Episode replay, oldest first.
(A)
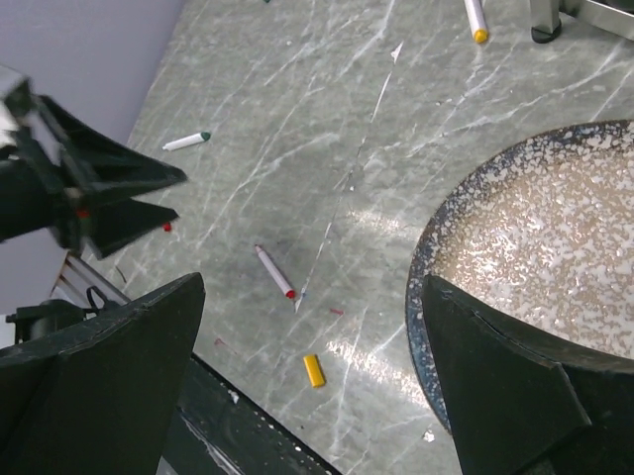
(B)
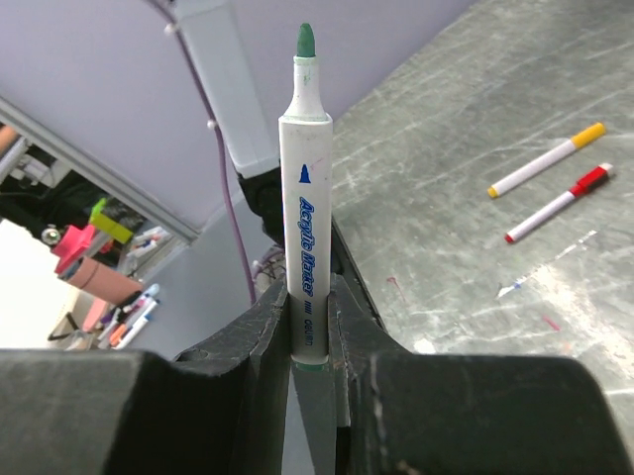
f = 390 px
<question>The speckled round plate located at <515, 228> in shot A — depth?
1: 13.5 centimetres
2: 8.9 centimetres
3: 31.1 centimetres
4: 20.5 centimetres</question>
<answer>3</answer>
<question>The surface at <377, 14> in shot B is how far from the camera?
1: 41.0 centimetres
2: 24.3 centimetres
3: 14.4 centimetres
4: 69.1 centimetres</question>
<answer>4</answer>
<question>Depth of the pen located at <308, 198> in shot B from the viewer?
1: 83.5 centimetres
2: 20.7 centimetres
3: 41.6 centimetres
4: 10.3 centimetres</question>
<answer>4</answer>
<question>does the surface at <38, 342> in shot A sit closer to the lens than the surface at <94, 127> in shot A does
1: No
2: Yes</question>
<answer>2</answer>
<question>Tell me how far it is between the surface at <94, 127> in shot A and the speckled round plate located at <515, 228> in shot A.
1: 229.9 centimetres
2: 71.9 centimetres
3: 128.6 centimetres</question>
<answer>2</answer>
